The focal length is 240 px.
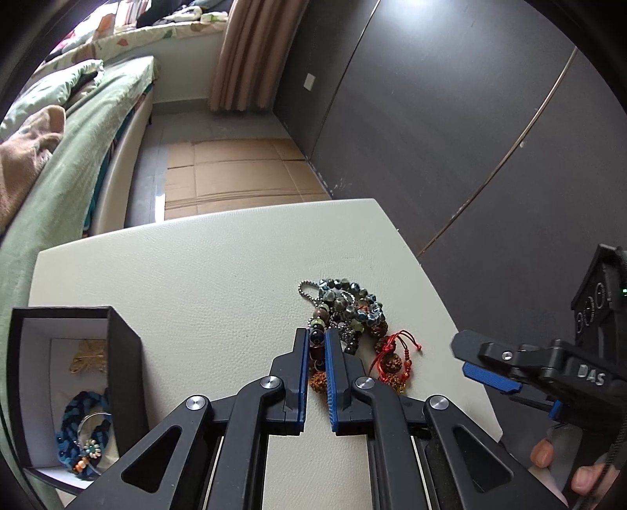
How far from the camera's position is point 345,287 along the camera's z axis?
0.676ft

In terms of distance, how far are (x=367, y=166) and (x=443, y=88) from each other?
39.8 cm

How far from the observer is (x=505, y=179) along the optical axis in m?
0.39

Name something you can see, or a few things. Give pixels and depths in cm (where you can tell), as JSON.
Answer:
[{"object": "blue braided bracelet", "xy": [84, 412]}, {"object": "pale table", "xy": [204, 282], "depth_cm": 18.5}, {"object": "black jewelry box", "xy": [125, 345], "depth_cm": 11.0}, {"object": "cardboard-covered floor", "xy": [235, 172], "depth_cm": 93.0}, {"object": "bed", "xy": [75, 157]}]

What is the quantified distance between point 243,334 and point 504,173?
1.934 feet

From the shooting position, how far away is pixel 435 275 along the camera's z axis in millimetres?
628

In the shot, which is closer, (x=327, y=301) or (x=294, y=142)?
(x=327, y=301)

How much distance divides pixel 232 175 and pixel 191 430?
1022 millimetres

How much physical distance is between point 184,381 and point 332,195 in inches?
38.06

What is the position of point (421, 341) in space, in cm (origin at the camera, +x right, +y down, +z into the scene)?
(10.5, 6.8, 21.6)

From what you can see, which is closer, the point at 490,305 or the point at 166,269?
the point at 166,269

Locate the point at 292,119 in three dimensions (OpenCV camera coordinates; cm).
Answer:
(-13.0, -87.9, 117.6)

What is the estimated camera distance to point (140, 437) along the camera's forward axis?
9.0cm

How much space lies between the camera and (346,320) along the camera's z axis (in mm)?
170

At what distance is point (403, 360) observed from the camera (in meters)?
0.20

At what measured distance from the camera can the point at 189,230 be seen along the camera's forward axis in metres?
0.21

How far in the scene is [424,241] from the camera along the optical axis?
0.64 metres

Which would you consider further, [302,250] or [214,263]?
[302,250]
